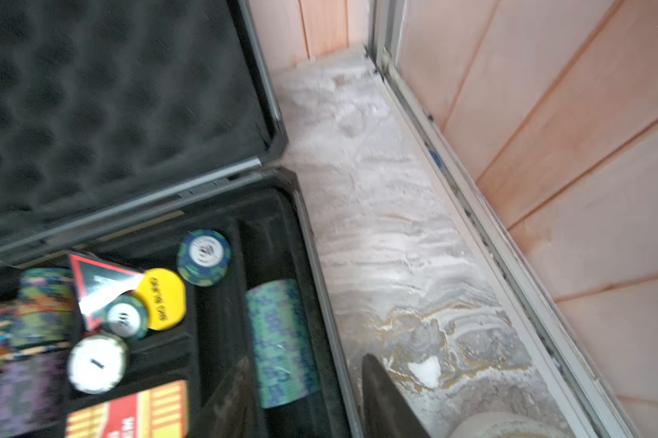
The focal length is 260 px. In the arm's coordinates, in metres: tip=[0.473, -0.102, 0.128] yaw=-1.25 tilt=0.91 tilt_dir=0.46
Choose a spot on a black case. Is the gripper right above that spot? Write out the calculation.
Black case: pixel (117, 129)
Where the gripper would land: (331, 364)
Gap right in the image ≈ -0.175 m
Gap up in the image ≈ 0.168 m
Image right, in the arm's axes = (cos(yaw), sin(yaw)) = (cos(-1.25), sin(-1.25)) = (0.315, -0.949)
Image up, in the arm's axes = (-sin(yaw), cos(yaw)) = (0.949, 0.315)
Move = gap right * image right + gap up * image up = -0.175 * (0.315, -0.949) + 0.168 * (0.949, 0.315) = (0.104, 0.219) m
Goal = tip + move = (0.473, -0.102) + (0.104, 0.219) = (0.577, 0.117) m
Length of the move = sqrt(0.104^2 + 0.219^2) = 0.242 m
Lined up (within 0.02 m)? 0.242 >= 0.02, so no
